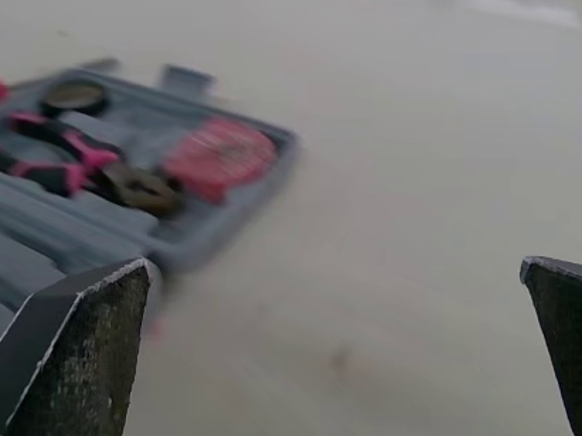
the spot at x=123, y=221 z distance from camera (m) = 0.281
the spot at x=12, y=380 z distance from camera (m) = 0.060
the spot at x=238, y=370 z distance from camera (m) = 0.234
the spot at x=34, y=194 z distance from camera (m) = 0.291
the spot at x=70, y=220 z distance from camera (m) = 0.275
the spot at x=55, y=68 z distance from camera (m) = 0.445
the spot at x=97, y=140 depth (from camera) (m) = 0.331
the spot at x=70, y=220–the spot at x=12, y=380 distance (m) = 0.229
